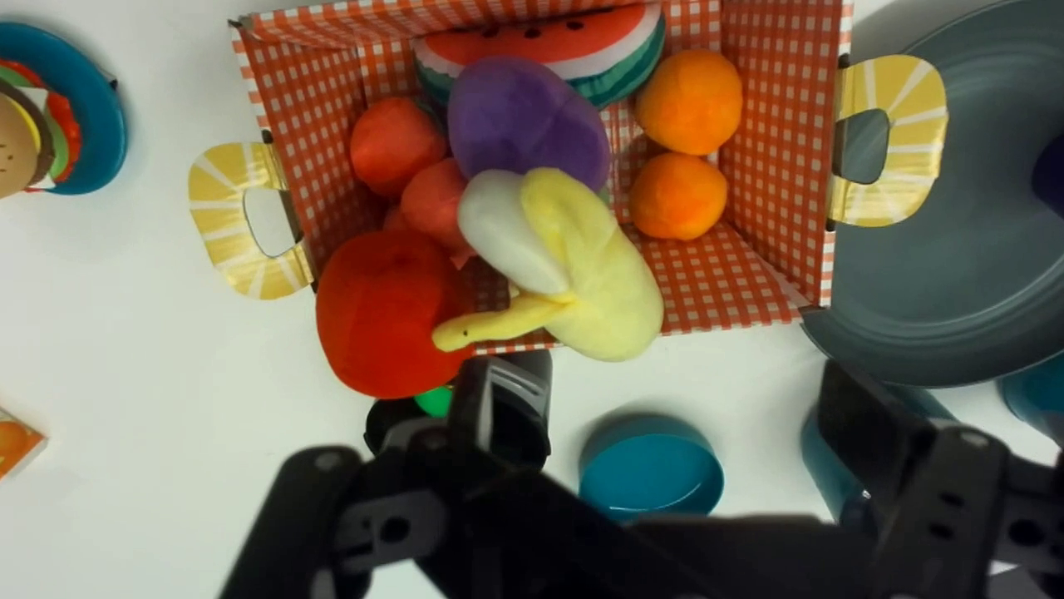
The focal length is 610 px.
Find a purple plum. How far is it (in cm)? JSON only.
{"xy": [524, 124], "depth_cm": 26.0}
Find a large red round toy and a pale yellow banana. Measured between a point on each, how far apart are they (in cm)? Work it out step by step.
Large red round toy: at (382, 316), depth: about 26.5 cm
Pale yellow banana: at (610, 292), depth: about 26.0 cm
Offset across the image: about 9.9 cm
Depth offset = 26.5 - 26.0 = 0.5 cm
Straight-line distance = sqrt(offset across the image^2 + depth offset^2) = sqrt(9.9^2 + 0.5^2) = 9.9 cm
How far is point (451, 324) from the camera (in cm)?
26.3
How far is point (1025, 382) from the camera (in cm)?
44.1
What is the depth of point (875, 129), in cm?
28.2
